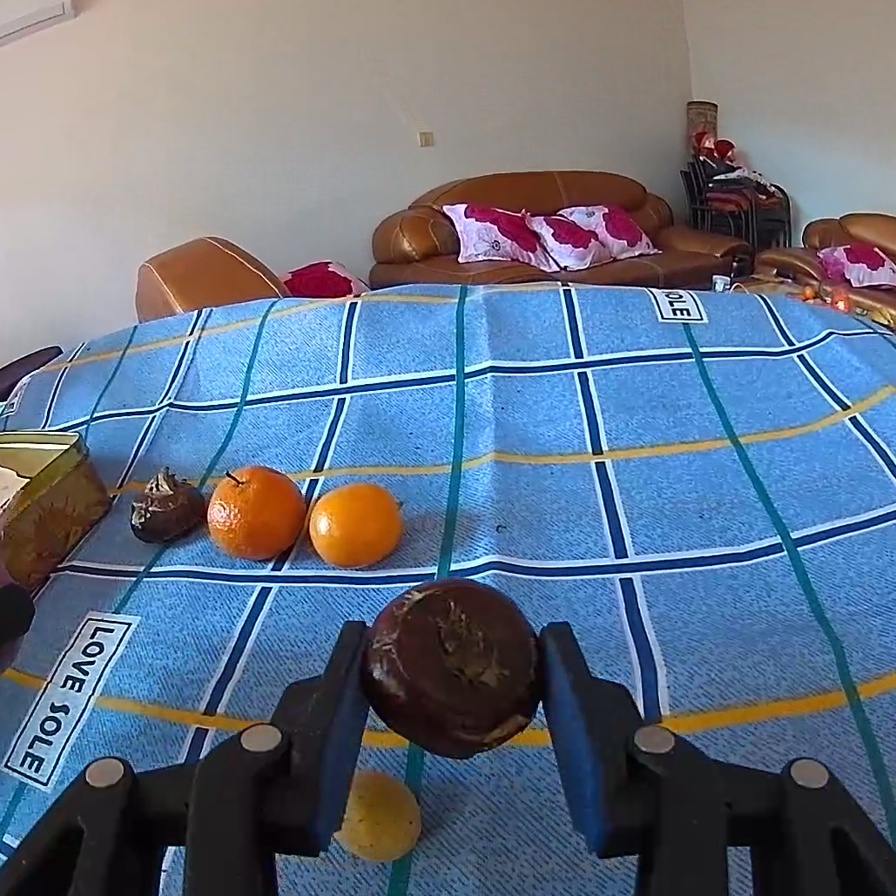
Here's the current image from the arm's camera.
If the items were numbered upward starting from the bottom of the picture, which of the small yellow fruit located at column 380, row 828 or the dark brown chestnut-like bulb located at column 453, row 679 gets the smaller number?
Answer:
the small yellow fruit
Is the blue checked cloth located at column 782, row 529 farther from the right or left edge of the photo?
Answer:
left
If we cropped this photo down to only its left half, would the part of the blue checked cloth located at column 782, row 529 still be in it?
Answer:
no
